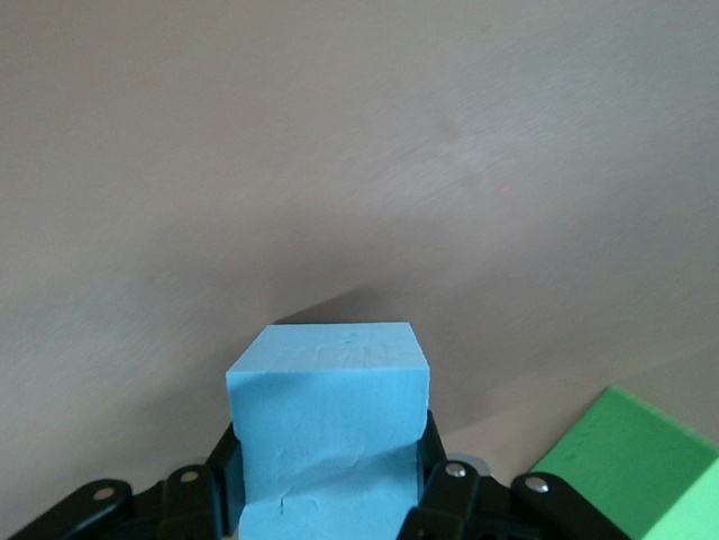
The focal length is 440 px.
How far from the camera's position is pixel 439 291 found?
187 millimetres

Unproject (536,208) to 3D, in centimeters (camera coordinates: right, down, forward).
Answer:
(7.4, -2.7, 18.3)

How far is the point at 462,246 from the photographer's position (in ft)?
0.61

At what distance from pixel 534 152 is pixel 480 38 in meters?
0.05

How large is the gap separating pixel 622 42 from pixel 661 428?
152 millimetres

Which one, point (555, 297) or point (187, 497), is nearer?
point (187, 497)

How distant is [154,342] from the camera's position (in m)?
0.19

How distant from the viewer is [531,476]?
0.11 m

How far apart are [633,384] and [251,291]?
174 millimetres

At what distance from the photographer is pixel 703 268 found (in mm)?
186

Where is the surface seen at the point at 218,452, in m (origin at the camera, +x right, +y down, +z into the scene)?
(-0.042, 0.053, 0.127)

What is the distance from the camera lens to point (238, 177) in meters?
0.18

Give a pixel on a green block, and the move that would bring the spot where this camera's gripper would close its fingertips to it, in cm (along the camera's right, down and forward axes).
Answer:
(630, 462), offset (11.0, 1.1, -0.5)

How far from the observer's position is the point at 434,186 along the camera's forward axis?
0.596 ft

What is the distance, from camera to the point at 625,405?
7.03 inches

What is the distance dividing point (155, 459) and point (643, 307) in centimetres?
22.8

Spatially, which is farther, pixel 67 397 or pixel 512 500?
pixel 67 397
